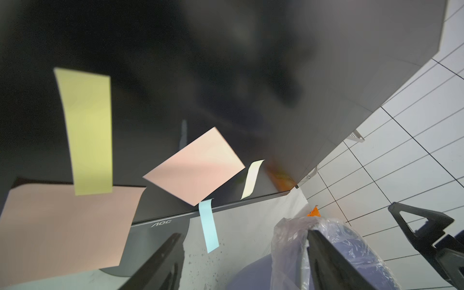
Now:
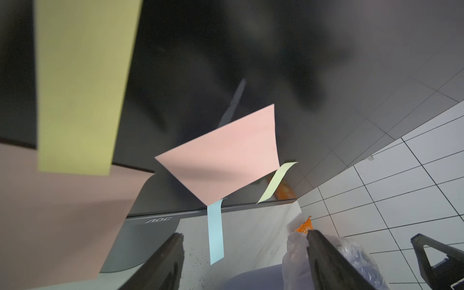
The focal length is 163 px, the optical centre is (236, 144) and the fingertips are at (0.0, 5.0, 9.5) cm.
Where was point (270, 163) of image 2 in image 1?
[234, 166]
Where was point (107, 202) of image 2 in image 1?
[112, 212]
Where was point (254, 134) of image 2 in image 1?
[210, 148]
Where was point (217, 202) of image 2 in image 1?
[204, 204]
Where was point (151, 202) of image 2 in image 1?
[152, 210]
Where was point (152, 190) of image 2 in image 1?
[150, 200]
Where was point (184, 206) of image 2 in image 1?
[180, 210]
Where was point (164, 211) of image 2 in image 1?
[165, 216]
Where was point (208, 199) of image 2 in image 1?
[191, 199]
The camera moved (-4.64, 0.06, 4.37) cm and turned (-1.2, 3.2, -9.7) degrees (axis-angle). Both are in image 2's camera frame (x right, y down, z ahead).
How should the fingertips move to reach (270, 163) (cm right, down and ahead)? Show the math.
Same point in image 1: (234, 166)
Lens distortion: small
With the camera's turn undone = (234, 166) rotated by (1.2, -3.2, 9.7) degrees = (222, 161)
Disparity in x = 222 - 270 = -48 px
Pixels from centre = 222 - 236 = -14 px
Depth = (focal length * move right - pixels from centre * move ahead) / disparity = (163 * (-4.64) - (-14) * 4.37) / (-48) = (-756.32 - (-61.18)) / (-48) = -695.14 / (-48) = 14.5 cm
Right of the camera = (x - centre x) * depth / focal length = (270 - 236) * 14.5 / 163 = 3.0 cm
Down from the camera = (y - centre y) * depth / focal length = (163 - 144) * 14.5 / 163 = 1.7 cm
From the fingertips = (right, down, depth) - fingertips = (3.0, 1.7, 14.5) - (0.0, 5.0, 9.5) = (3.0, -3.3, 5.0) cm
Is that point where the fingertips would close? no
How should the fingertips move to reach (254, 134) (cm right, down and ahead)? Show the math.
Same point in image 1: (210, 148)
Lens distortion: small
With the camera's turn undone = (210, 148) rotated by (1.2, -3.2, 9.7) degrees = (201, 139)
Disparity in x = 201 - 254 = -53 px
Pixels from centre = 201 - 236 = -35 px
Depth = (focal length * move right - pixels from centre * move ahead) / disparity = (163 * (-4.64) - (-35) * 4.37) / (-53) = (-756.32 - (-152.95)) / (-53) = -603.37 / (-53) = 11.4 cm
Right of the camera = (x - centre x) * depth / focal length = (254 - 236) * 11.4 / 163 = 1.3 cm
Down from the camera = (y - centre y) * depth / focal length = (134 - 144) * 11.4 / 163 = -0.7 cm
From the fingertips = (right, down, depth) - fingertips = (1.3, -0.7, 11.4) - (0.0, 5.0, 9.5) = (1.3, -5.7, 1.9) cm
Is that point where the fingertips would close? no
